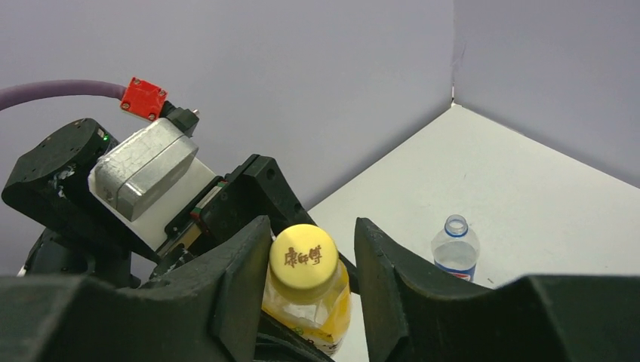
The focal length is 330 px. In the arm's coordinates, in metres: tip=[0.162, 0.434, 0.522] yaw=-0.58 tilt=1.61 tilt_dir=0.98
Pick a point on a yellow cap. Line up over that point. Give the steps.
Yellow cap: pixel (304, 259)
Where the gripper would land: below the picture
Offset right in the picture ≈ -0.003 m
Offset up in the picture ≈ -0.020 m, ignoring height (the point only appears above the landing spot because of the viewpoint)
Picture right, in the arm's axes = (cos(yaw), sin(yaw)) = (cos(-0.58), sin(-0.58)) = (0.836, -0.548)
Picture up, in the arm's axes = (-sin(yaw), cos(yaw)) = (0.548, 0.836)
Move = offset right × picture right + offset up × picture up = -0.003 × (0.836, -0.548) + (-0.020) × (0.548, 0.836) = (-0.013, -0.015) m
Goal = tip + move = (0.162, 0.434) + (-0.013, -0.015) = (0.149, 0.419) m
Distance to move = √((-0.013)² + (-0.015)²) = 0.01985 m
Lined up already (within 0.02 m)? 0.01985 < 0.02, so yes
